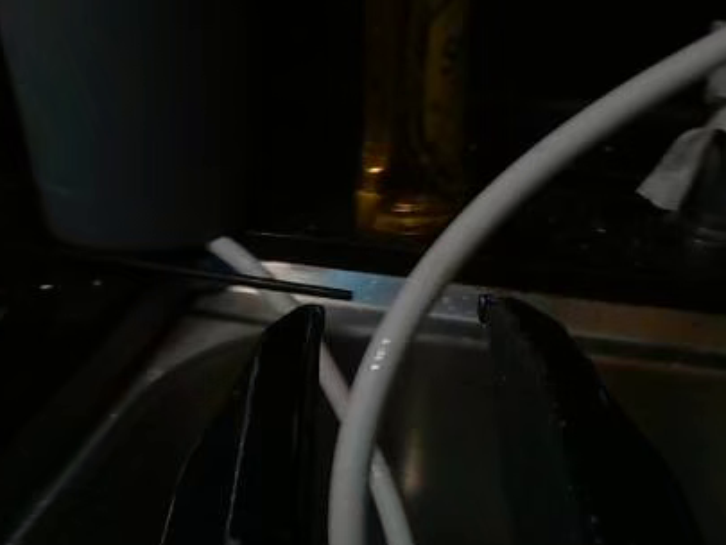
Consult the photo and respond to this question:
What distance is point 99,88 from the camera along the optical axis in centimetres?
31.0

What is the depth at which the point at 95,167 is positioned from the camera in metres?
0.33

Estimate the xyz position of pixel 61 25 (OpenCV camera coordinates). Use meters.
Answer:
(-0.128, -0.105, 0.294)

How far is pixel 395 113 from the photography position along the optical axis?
365mm

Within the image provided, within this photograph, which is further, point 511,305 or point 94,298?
point 94,298

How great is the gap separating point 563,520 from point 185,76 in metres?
0.30

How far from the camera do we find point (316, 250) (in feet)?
1.23

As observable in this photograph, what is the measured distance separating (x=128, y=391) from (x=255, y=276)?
80 millimetres

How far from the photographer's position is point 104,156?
32.7cm

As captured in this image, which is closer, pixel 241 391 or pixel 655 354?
pixel 241 391

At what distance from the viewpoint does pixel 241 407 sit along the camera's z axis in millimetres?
80

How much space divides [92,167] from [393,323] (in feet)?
0.76

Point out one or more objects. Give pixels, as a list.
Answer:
- white hose (492,192)

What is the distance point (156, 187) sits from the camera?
1.146 feet

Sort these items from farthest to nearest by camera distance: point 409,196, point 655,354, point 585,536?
point 409,196, point 655,354, point 585,536

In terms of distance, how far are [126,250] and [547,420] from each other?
1.015ft

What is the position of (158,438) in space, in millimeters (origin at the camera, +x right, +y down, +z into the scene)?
(-81, 65, 287)

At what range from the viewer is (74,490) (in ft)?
0.87
